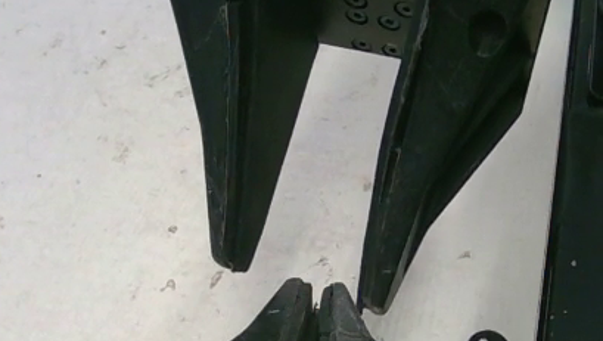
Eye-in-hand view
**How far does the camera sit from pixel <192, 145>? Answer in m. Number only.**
0.398

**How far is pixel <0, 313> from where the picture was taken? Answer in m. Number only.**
0.327

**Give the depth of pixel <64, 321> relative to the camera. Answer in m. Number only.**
0.318

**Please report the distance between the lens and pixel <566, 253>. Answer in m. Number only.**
0.302

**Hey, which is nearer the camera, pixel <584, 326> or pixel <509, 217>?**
pixel <584, 326>

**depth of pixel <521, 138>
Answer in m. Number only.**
0.363

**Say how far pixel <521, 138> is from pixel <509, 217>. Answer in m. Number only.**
0.061

